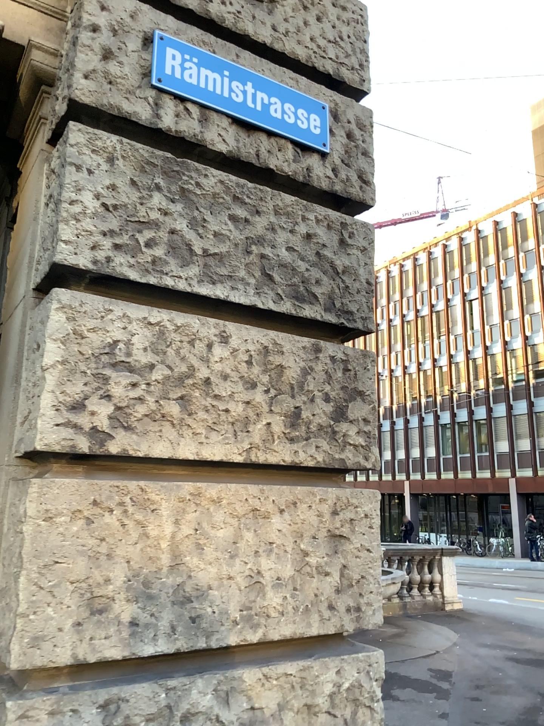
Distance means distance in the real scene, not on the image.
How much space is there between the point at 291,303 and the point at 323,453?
514 mm

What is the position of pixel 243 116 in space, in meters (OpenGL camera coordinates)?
(-0.09, 0.82, -2.07)

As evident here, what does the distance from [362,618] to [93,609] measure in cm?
88

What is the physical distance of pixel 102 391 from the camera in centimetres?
163

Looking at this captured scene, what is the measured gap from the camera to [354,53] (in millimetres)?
2424

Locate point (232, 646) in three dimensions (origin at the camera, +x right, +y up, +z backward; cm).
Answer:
(-11, -85, -176)

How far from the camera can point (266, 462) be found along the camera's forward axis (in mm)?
1878

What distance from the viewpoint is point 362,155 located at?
91.4 inches

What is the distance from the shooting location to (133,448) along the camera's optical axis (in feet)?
5.43

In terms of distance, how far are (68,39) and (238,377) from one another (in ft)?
3.84

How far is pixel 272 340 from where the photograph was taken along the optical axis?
1979 millimetres

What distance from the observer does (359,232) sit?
7.48ft

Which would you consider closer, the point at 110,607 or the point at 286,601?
the point at 110,607

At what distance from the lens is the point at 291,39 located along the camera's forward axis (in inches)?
89.8

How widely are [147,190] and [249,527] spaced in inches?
42.0

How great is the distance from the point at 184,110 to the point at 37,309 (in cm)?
79

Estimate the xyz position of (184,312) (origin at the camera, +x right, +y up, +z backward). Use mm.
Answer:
(-269, 134, -1861)

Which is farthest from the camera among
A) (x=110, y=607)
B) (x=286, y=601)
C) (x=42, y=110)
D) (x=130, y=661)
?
(x=42, y=110)

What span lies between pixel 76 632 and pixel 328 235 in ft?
4.89

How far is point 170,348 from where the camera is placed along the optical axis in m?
1.77

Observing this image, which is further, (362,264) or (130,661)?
(362,264)

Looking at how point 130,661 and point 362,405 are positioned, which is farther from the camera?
point 362,405

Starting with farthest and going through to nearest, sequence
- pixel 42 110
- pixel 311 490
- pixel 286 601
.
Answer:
pixel 42 110, pixel 311 490, pixel 286 601
